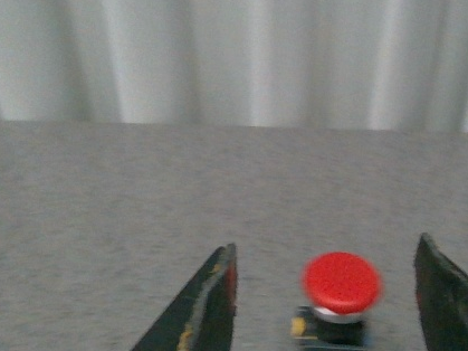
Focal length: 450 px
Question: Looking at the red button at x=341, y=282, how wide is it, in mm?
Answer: 37

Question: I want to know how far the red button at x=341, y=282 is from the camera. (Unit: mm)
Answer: 214

